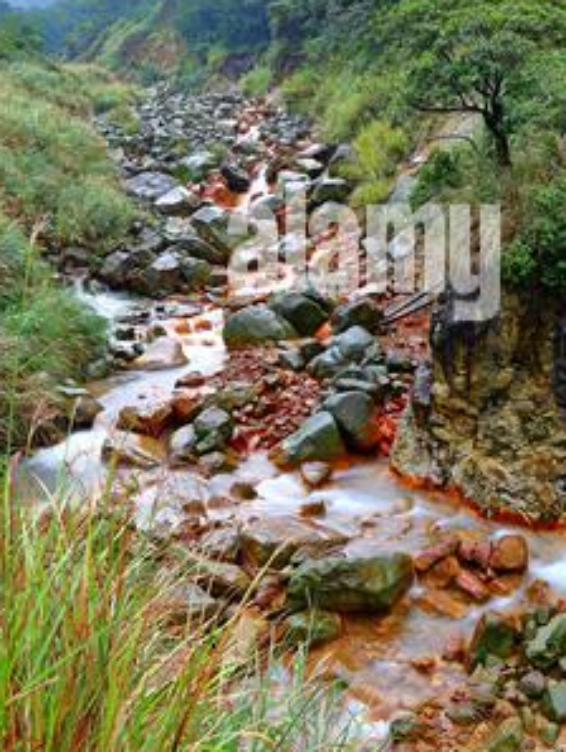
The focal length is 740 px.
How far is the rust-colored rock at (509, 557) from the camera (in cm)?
433.2
